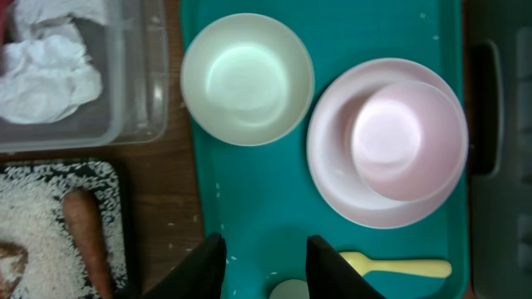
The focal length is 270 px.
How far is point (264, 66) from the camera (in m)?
0.29
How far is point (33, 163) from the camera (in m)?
0.27
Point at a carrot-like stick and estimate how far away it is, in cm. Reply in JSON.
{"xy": [83, 232], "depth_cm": 26.0}
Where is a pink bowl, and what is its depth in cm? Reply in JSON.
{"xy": [408, 136], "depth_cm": 31.5}
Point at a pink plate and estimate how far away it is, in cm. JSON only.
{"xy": [333, 174], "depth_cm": 30.6}
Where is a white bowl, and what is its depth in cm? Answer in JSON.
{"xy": [248, 79], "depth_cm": 28.9}
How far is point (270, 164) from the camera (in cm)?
30.2
